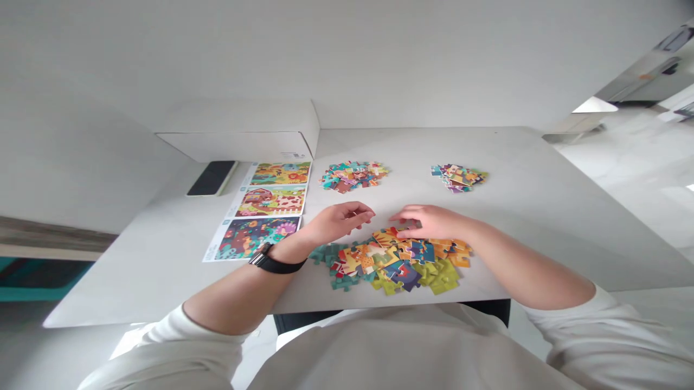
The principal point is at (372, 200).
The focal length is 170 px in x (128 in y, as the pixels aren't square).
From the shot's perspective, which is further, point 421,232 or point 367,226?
point 367,226

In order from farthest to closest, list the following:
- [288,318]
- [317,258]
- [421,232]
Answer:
[288,318]
[317,258]
[421,232]

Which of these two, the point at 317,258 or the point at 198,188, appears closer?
the point at 317,258

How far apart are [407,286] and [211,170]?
25.53 inches

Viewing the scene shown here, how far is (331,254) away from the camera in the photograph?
354mm

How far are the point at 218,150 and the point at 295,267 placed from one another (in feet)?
1.75

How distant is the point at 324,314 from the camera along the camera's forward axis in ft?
1.39

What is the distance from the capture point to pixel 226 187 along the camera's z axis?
462 mm

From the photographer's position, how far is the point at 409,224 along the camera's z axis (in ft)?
1.30

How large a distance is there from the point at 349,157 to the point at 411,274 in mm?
459

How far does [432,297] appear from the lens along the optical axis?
31.6cm

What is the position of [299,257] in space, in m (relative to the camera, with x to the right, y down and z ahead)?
(-0.117, 0.121, 0.272)

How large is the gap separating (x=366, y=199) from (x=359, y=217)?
14.1cm

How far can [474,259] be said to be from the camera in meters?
0.36

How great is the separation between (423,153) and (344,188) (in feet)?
1.06

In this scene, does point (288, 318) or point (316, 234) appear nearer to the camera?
point (316, 234)

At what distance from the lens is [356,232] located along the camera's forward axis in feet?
1.26

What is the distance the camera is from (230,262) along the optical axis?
0.35 metres

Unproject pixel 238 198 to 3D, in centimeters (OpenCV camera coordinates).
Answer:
(-35.3, -0.6, 44.8)

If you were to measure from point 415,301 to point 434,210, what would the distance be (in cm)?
22.7

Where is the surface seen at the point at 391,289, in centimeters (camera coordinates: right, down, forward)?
(3.4, 21.8, 31.4)

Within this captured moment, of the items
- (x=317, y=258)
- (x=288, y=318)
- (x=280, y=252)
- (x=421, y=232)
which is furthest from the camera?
(x=288, y=318)

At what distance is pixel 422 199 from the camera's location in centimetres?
44.5
